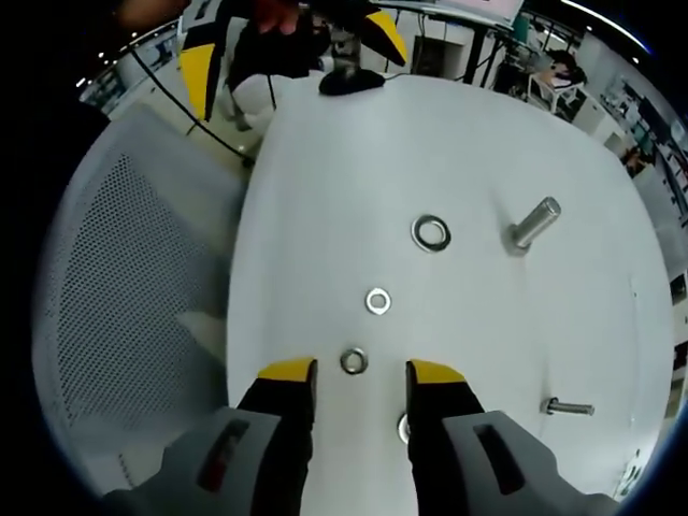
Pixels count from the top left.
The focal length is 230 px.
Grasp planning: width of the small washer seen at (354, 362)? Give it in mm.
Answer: 19 millimeters
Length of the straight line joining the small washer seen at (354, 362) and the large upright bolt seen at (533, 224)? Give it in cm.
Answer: 17.7 centimeters
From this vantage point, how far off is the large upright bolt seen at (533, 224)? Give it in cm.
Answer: 14.1 centimeters
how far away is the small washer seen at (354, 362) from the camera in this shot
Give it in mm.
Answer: 146 millimeters
